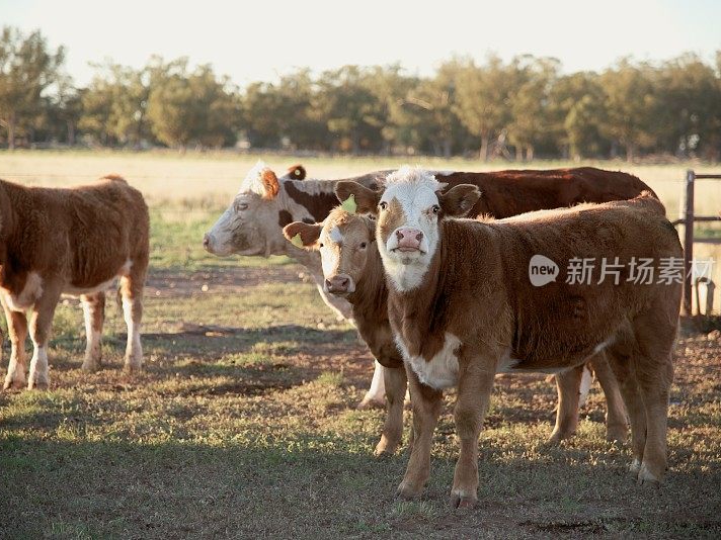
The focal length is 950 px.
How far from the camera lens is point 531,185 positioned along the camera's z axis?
8575 millimetres

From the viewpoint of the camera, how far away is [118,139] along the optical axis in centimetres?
6940

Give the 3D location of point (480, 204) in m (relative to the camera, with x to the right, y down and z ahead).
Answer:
(1.07, -0.58, 8.44)

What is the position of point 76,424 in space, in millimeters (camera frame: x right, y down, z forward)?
(-2175, 1182, 7230)

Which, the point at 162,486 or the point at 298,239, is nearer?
the point at 162,486

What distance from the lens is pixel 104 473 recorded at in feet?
19.5

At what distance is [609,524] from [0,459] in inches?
151

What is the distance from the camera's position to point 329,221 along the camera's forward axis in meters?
6.38

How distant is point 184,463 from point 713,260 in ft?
27.1

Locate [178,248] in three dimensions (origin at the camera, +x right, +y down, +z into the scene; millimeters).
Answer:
(-3748, -449, 19500)

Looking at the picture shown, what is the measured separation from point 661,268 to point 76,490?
3.90 metres

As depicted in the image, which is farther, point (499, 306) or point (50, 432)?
point (50, 432)

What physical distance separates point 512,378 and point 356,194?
4070 mm

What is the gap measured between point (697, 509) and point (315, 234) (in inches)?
119

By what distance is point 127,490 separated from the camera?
564 centimetres

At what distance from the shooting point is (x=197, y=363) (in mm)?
9573

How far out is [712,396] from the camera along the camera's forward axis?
331 inches

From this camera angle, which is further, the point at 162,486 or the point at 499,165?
the point at 499,165

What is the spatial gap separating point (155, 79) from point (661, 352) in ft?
247

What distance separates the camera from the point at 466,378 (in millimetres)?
5403

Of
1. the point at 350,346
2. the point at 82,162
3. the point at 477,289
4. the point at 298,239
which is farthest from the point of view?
the point at 82,162

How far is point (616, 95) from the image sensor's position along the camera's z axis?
240 feet

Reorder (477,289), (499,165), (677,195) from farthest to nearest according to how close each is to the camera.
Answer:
(499,165)
(677,195)
(477,289)
